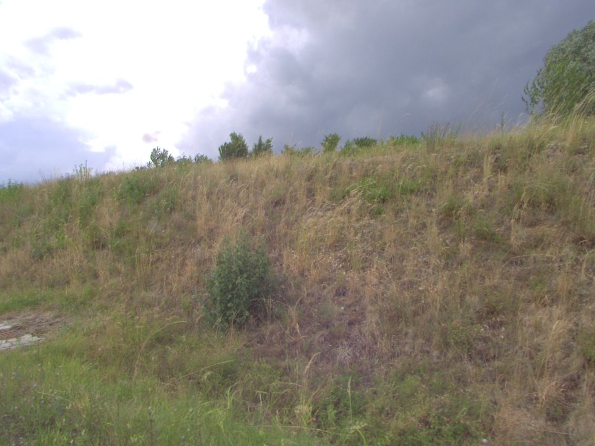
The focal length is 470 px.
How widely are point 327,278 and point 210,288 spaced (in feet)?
6.16

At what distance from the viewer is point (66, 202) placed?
12.8 meters

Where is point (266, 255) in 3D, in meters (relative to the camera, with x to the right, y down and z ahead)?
(-0.46, 0.45, 6.80)

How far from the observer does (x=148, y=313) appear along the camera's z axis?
23.5 ft

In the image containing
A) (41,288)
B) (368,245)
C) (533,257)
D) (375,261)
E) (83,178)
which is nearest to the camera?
(533,257)

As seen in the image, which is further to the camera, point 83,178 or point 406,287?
point 83,178

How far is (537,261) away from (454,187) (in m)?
2.12

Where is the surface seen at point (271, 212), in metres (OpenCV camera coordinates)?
(-0.50, -0.20, 9.10)

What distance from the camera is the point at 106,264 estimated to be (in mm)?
8882

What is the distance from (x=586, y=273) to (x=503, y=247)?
1.00m

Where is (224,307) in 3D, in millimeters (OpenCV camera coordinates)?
(-995, 1102, 6292)

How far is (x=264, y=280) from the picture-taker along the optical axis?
698 centimetres

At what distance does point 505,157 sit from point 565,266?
2890 millimetres

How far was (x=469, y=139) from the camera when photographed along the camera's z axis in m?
10.4

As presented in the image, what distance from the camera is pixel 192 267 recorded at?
802cm

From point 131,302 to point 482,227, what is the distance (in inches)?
216

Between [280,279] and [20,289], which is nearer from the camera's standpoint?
[280,279]

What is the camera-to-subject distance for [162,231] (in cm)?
981

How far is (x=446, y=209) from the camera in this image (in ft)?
23.8

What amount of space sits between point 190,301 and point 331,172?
383cm

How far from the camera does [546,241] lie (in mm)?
6252

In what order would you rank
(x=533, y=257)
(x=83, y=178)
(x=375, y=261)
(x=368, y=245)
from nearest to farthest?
(x=533, y=257), (x=375, y=261), (x=368, y=245), (x=83, y=178)

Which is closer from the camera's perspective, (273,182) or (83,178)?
(273,182)
